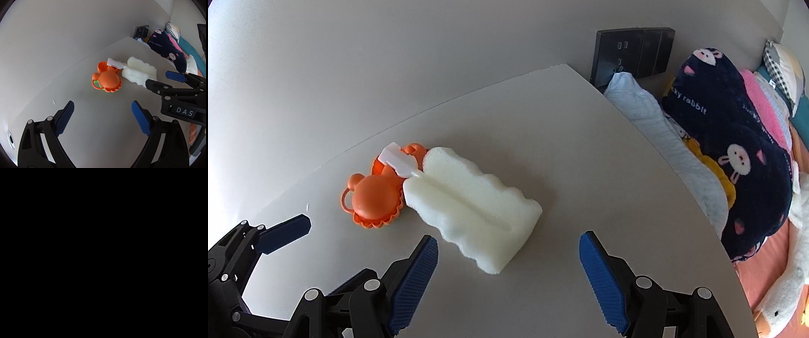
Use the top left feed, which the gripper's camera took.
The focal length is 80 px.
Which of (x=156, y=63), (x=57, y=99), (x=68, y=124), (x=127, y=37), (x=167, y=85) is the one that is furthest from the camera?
(x=127, y=37)

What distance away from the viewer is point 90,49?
189 mm

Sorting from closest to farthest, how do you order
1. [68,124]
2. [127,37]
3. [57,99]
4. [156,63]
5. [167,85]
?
1. [167,85]
2. [68,124]
3. [57,99]
4. [156,63]
5. [127,37]

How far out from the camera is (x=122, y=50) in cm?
21.6

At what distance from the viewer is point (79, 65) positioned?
18.1cm

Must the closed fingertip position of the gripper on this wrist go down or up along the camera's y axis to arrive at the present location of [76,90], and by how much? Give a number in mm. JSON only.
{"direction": "up", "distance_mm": 19}

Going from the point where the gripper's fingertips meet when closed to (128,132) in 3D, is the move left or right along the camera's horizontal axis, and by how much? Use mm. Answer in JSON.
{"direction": "right", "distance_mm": 42}

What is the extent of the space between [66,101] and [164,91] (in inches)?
6.31

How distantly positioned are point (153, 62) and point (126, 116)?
17.8 centimetres

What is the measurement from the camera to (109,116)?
126mm

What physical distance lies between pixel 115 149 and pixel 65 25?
0.226 metres

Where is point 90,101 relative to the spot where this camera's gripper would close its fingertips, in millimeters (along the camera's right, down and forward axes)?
(-24, 1, 8)

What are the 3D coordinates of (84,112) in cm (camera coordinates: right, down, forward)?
(-3.3, 5.2, 12.9)

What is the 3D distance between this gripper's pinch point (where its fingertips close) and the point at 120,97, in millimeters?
35

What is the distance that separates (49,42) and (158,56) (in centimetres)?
30.6

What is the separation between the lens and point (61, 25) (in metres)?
0.095

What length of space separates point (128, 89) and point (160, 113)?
89 mm

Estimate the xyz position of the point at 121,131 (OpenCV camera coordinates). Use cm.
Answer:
(3.0, 8.3, 11.2)

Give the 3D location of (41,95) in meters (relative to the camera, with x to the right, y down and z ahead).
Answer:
(-0.141, 0.031, 0.138)

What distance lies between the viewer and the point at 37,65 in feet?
0.347

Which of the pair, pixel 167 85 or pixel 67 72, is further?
pixel 67 72

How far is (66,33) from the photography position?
0.374 feet

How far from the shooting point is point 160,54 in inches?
13.40

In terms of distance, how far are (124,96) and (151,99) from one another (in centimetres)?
6.1

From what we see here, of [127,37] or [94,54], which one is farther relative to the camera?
[127,37]

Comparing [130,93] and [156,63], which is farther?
[156,63]

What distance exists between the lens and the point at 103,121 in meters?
0.122
